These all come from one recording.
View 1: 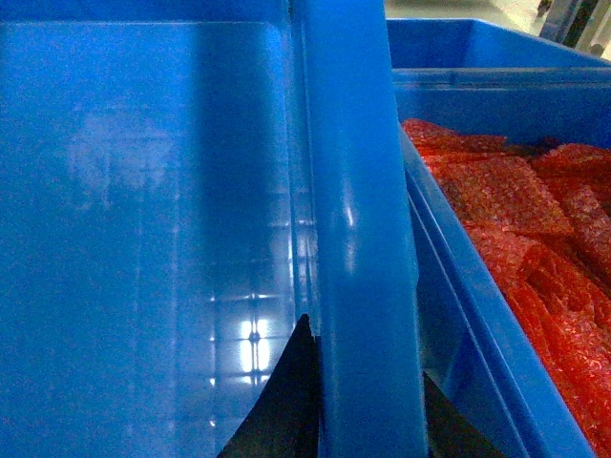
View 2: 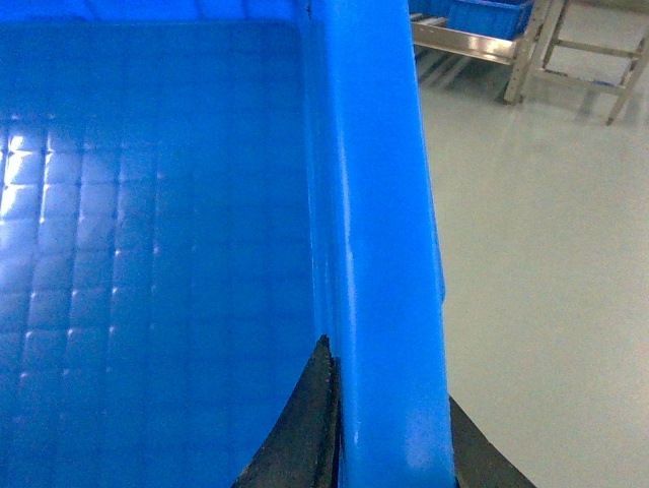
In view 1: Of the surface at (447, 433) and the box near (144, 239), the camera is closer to the surface at (447, 433).
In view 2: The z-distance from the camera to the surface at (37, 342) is 21.1 cm.
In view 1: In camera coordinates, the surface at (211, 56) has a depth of 25.9 cm.
